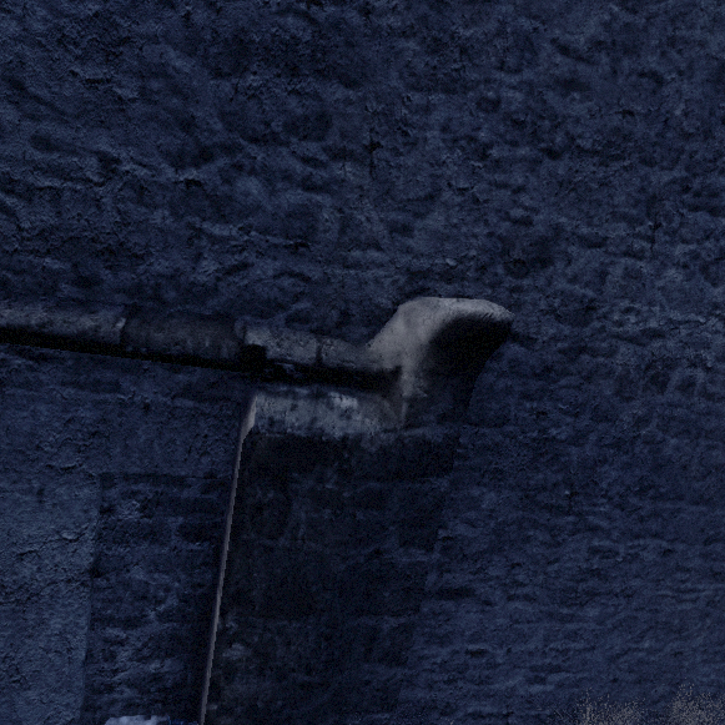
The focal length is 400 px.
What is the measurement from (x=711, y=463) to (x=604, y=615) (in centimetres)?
146

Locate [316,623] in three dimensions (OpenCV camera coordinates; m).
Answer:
(-0.28, 1.54, 2.30)

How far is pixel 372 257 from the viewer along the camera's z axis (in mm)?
2304

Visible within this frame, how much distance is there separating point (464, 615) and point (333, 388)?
2.04m

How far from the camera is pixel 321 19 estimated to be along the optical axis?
205 cm

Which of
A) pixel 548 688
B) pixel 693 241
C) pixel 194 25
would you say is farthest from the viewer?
pixel 548 688

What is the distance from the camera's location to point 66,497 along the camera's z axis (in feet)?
6.89

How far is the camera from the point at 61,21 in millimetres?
1742

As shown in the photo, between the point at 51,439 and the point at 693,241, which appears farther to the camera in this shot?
the point at 693,241

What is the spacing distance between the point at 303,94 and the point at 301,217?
600 millimetres

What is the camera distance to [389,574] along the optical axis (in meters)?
2.40

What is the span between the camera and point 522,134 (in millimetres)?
2369

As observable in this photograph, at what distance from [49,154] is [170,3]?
2.91ft

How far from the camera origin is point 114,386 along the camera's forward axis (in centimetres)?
208

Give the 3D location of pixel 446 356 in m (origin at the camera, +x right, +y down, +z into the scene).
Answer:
(0.44, -0.03, 2.16)

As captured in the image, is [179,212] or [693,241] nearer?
[179,212]

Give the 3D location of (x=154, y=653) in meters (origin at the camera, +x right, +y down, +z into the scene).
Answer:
(-1.35, 1.88, 2.47)

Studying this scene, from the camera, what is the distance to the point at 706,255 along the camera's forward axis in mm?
2780

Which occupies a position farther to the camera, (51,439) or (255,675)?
(255,675)

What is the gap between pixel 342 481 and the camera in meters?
2.18

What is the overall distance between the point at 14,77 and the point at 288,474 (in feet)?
7.16

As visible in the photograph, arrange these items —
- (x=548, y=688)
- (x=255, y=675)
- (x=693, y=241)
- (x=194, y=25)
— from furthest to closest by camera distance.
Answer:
(x=548, y=688) > (x=693, y=241) > (x=255, y=675) > (x=194, y=25)

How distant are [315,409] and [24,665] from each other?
2.25 metres
